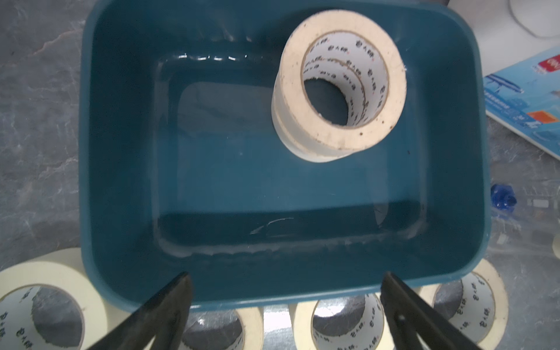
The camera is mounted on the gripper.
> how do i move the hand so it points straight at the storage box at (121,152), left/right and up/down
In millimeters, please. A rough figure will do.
left 146 mm, up 25 mm
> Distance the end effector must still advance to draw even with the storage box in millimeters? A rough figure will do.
approximately 101 mm
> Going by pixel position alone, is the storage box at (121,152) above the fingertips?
yes
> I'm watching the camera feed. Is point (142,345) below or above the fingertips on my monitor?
below
